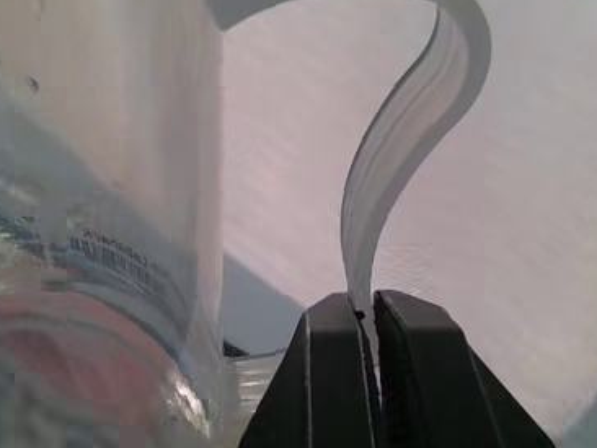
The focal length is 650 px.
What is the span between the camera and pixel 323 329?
0.082 metres

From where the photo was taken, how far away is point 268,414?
7.0cm

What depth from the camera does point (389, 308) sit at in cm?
8.7

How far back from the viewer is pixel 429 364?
74mm

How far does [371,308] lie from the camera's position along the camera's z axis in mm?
96

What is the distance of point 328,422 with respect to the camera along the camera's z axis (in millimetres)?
67

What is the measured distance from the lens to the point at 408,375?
0.074 m

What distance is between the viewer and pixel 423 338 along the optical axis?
0.079 m
